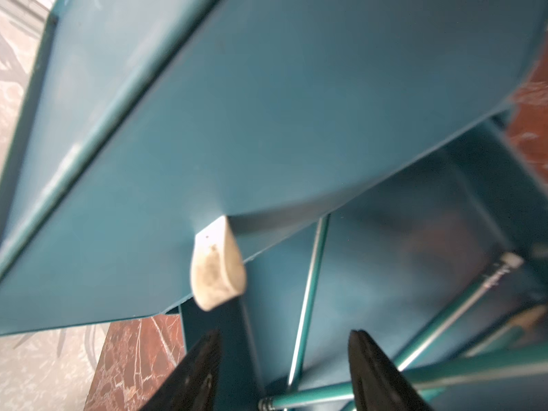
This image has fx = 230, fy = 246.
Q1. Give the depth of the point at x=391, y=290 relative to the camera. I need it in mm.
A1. Maybe 136 millimeters.

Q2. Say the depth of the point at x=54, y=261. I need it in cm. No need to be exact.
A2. Its depth is about 7 centimeters.

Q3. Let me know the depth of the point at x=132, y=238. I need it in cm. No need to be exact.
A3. About 7 centimeters from the camera.

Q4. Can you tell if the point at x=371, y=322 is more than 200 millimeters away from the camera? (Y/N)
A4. N

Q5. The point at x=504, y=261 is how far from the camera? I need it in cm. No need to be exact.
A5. About 11 centimeters.

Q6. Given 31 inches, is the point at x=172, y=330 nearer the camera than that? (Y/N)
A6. Y

